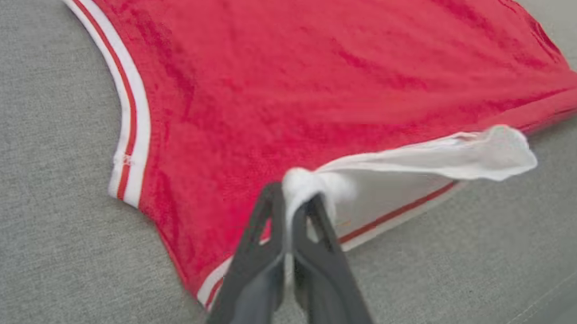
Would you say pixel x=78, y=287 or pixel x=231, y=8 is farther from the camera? pixel x=231, y=8
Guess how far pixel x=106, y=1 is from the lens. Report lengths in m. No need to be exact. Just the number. 0.25
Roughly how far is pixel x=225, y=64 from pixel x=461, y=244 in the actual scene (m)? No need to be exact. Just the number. 0.20
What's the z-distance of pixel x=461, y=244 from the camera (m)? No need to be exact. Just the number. 0.26
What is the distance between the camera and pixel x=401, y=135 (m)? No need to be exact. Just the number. 0.27
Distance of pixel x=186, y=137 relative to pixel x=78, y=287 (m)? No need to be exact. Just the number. 0.09
